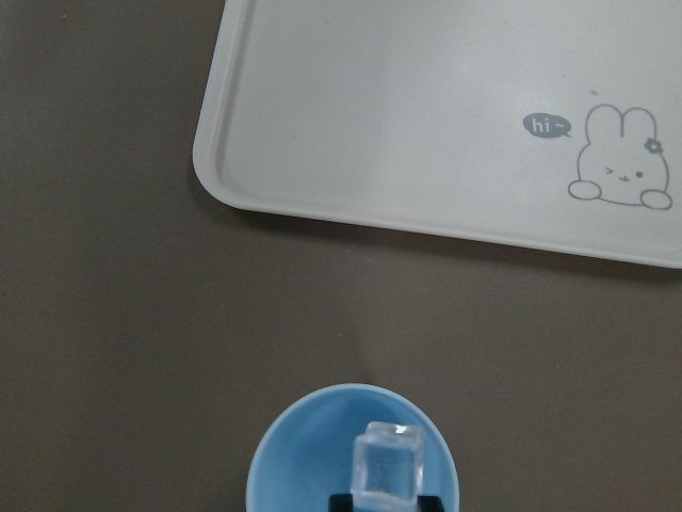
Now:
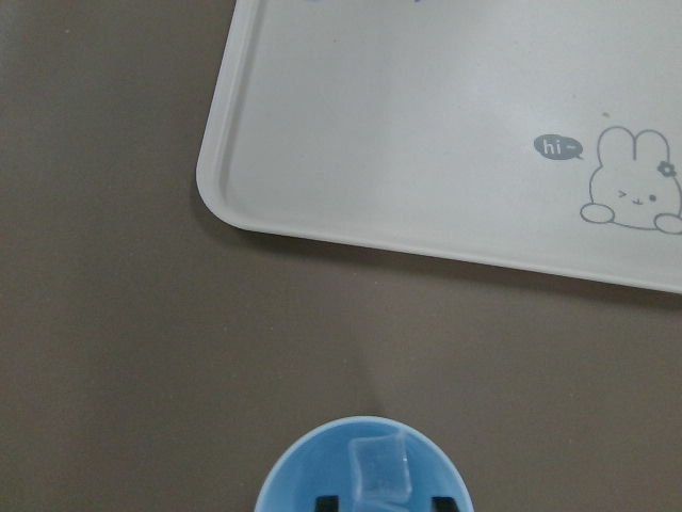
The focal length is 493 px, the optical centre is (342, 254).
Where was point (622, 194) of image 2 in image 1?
[609, 171]
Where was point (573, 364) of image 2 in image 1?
[560, 336]
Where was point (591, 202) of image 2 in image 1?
[579, 179]
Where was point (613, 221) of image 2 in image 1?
[600, 197]
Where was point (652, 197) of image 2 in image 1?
[639, 174]
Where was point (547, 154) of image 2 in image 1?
[536, 132]
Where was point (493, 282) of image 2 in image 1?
[483, 257]
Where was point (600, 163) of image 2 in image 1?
[588, 141]
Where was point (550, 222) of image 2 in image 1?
[539, 199]
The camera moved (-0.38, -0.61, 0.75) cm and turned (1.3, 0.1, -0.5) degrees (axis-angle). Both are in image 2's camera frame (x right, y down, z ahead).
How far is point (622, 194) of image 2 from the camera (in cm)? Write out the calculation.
Same point in image 1: (609, 171)
Lens distortion: small
With the camera's turn undone = (609, 171) rotated by (-1.3, -0.1, 0.5) degrees = (608, 185)
Parallax in x = 608 - 622 = -14 px
Pixels from centre = 608 - 342 = 266 px
Depth = (focal length × move right - pixels from centre × move ahead) / parallax = (493 × (-0.38) - 266 × 0.75) / (-14) = (-187.34 - 199.5) / (-14) = -386.84 / (-14) = 27.6 cm
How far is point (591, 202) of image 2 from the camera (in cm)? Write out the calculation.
Same point in image 1: (579, 179)
Lens distortion: small
With the camera's turn undone = (579, 179) rotated by (-1.3, -0.1, 0.5) degrees = (578, 193)
Parallax in x = 578 - 591 = -13 px
Pixels from centre = 578 - 342 = 236 px
Depth = (focal length × move right - pixels from centre × move ahead) / parallax = (493 × (-0.38) - 236 × 0.75) / (-13) = (-187.34 - 177) / (-13) = -364.34 / (-13) = 28.0 cm
